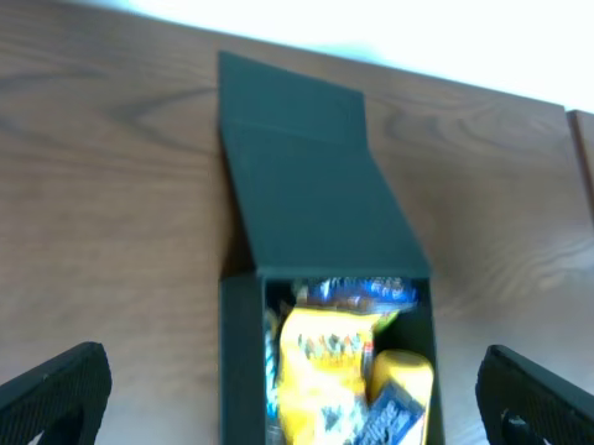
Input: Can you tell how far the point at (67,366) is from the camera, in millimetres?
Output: The camera is 83 millimetres from the point at (67,366).
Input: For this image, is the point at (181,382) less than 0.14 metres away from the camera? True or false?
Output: false
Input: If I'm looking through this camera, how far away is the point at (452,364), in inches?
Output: 20.5 inches from the camera.
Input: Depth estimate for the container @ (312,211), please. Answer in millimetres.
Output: Approximately 381 millimetres.
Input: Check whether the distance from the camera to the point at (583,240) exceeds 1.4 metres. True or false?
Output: false
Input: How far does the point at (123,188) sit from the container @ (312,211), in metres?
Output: 0.169 metres
